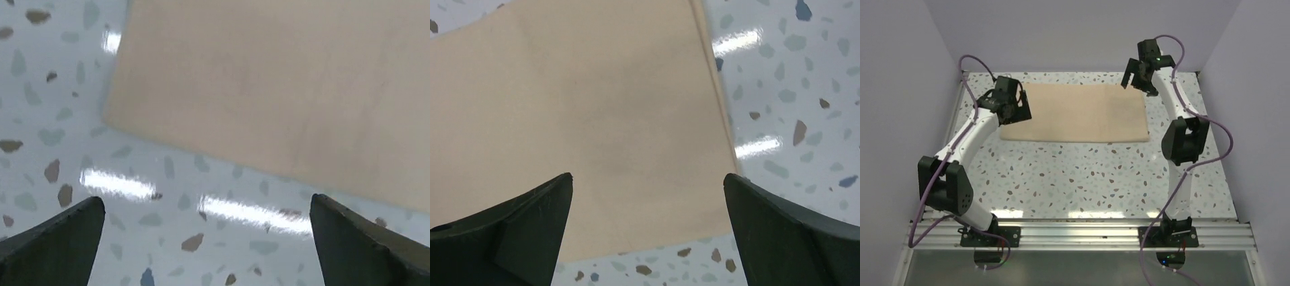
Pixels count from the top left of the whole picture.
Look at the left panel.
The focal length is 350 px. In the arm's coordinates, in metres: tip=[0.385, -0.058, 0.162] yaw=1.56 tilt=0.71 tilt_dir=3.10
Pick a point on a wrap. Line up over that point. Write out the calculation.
Wrap: at (321, 58)
Where the gripper would land: (209, 147)
Gap right in the picture ≈ 0.092 m
Gap up in the picture ≈ 0.075 m
Picture right, in the arm's axes = (cos(yaw), sin(yaw)) = (cos(1.56), sin(1.56)) = (0.011, 1.000)
Picture up, in the arm's axes = (-sin(yaw), cos(yaw)) = (-1.000, 0.011)
Move = gap right × picture right + gap up × picture up = 0.092 × (0.011, 1.000) + 0.075 × (-1.000, 0.011) = (-0.074, 0.093) m
New position = tip + move = (0.385, -0.058) + (-0.074, 0.093) = (0.311, 0.035) m
Distance to move = √((-0.074)² + 0.093²) = 0.119 m
Lined up before moving (within 0.02 m)? 0.119 ≥ 0.02, so no
